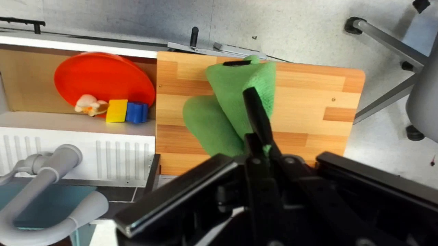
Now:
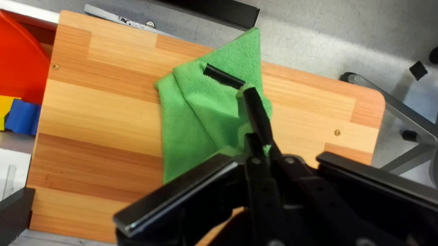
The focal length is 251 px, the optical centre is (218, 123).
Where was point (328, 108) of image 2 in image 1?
[327, 85]
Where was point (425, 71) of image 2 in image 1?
[428, 3]
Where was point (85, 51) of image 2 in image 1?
[175, 74]
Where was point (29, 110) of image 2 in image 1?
[139, 108]
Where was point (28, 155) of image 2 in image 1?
[153, 136]
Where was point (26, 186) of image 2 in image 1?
[155, 153]
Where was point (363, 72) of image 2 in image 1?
[368, 13]
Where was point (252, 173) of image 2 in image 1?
on the gripper
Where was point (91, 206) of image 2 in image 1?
[191, 159]
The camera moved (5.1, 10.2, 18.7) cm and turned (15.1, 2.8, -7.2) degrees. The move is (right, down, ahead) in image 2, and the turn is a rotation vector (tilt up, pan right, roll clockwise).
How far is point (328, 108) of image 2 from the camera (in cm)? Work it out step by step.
Same point in image 1: (327, 85)
Lens distortion: small
With the camera's turn undone = (327, 85) rotated by (-15.1, -2.8, 7.2) degrees = (313, 164)
Shift in y = 164 − 108 = 56 px
Pixels from centre = 164 − 123 = 41 px
Depth = (focal length × move down − pixels from centre × move ahead) / shift = (251 × 10.2 − 41 × 18.7) / 56 = (2560.2 − 766.7) / 56 = 1793.5 / 56 = 32.0 cm
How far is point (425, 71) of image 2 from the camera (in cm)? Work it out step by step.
Same point in image 1: (428, 3)
Lens distortion: small
With the camera's turn undone = (428, 3) rotated by (-15.1, -2.8, 7.2) degrees = (402, 102)
Shift in y = 102 − 71 = 31 px
Pixels from centre = 102 − 123 = -21 px
Depth = (focal length × move down − pixels from centre × move ahead) / shift = (251 × 10.2 − (-21) × 18.7) / 31 = (2560.2 − (-392.7)) / 31 = 2952.9 / 31 = 95.3 cm
